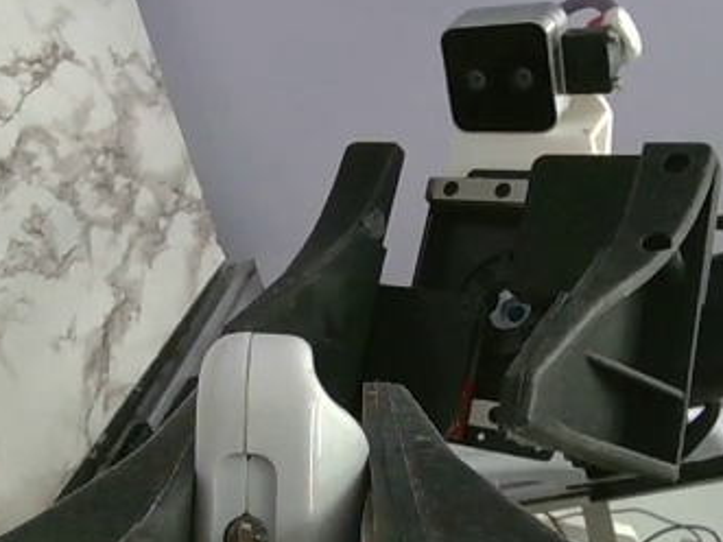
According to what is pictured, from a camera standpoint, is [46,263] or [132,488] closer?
[132,488]

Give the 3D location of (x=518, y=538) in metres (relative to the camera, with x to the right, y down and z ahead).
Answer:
(0.014, 0.024, 0.077)

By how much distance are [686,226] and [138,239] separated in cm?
44.0

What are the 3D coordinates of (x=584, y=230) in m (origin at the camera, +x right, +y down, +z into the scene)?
(0.071, -0.013, 0.276)

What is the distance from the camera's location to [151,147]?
2.181 feet

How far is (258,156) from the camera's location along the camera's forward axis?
2.516 feet

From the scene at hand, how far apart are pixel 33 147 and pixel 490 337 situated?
0.320 m

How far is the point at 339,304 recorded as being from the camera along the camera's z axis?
271 mm

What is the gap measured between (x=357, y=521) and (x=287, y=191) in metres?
0.702

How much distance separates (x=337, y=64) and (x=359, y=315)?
489mm

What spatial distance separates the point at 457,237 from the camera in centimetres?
31.5

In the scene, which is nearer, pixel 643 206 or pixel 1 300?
pixel 643 206

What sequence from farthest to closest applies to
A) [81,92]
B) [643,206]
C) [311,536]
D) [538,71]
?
[81,92] > [538,71] > [643,206] > [311,536]

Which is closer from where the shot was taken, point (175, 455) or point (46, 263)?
point (175, 455)

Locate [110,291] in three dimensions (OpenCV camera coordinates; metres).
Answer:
(-0.160, 0.013, 0.541)

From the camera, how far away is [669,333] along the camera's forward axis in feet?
0.810

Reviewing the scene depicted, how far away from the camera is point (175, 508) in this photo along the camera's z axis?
0.092 metres

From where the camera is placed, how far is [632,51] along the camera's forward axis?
308 millimetres

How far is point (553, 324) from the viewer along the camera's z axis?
0.670ft

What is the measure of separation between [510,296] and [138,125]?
43.3cm

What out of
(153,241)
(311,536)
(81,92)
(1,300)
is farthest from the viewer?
(153,241)

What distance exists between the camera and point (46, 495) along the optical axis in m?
0.425

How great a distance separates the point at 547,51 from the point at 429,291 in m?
0.092
